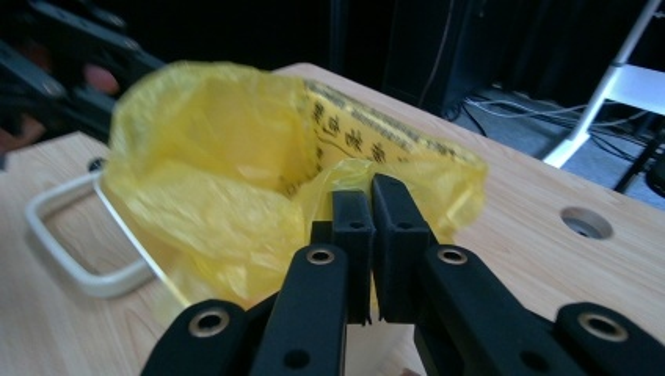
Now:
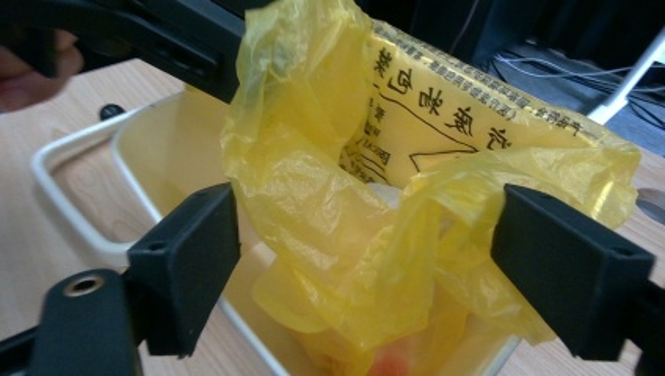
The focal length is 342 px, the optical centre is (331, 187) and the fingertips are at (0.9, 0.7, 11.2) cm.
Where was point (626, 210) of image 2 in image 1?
[478, 210]
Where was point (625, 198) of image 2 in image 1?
[479, 201]
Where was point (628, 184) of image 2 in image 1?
[480, 190]
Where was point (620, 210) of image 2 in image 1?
[472, 210]
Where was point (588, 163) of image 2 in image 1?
[452, 175]
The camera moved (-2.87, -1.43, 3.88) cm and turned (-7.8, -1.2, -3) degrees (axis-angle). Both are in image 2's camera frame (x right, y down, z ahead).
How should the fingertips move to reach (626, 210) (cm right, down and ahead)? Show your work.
Match in image 1: (478, 210)
Lens distortion: small
Without the rotation = (478, 210) rotated by (7.8, 1.2, 3) degrees = (486, 171)
Parallax in x = 486 − 626 = -140 px
Pixels from centre = 486 − 331 = 155 px
Depth = (focal length × move right − pixels from centre × move ahead) / parallax = (342 × (-2.87) − 155 × 3.88) / (-140) = (-981.54 − 601.4) / (-140) = -1582.94 / (-140) = 11.3 cm
Right of the camera = (x − centre x) × depth / focal length = (626 − 331) × 11.3 / 342 = 9.7 cm
Down from the camera = (y − centre y) × depth / focal length = (210 − 187) × 11.3 / 342 = 0.8 cm
Offset = (right, down, depth) − fingertips = (9.7, 0.8, 11.3) − (0.9, 0.7, 11.2) = (8.8, 0.1, 0.1) cm
Would closing now pinch that exact spot? no
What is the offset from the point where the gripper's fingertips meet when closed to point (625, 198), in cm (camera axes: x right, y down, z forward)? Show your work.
Match in image 1: (479, 201)
Lens distortion: small
Without the rotation = (479, 201) rotated by (7.8, 1.2, 3) degrees = (488, 162)
Parallax in x = 488 − 625 = -137 px
Pixels from centre = 488 − 331 = 157 px
Depth = (focal length × move right − pixels from centre × move ahead) / parallax = (342 × (-2.87) − 157 × 3.88) / (-137) = (-981.54 − 609.16) / (-137) = -1590.7 / (-137) = 11.6 cm
Right of the camera = (x − centre x) × depth / focal length = (625 − 331) × 11.6 / 342 = 10.0 cm
Down from the camera = (y − centre y) × depth / focal length = (198 − 187) × 11.6 / 342 = 0.4 cm
Offset = (right, down, depth) − fingertips = (10.0, 0.4, 11.6) − (0.9, 0.7, 11.2) = (9.1, -0.3, 0.4) cm
Would closing now pinch that exact spot? no
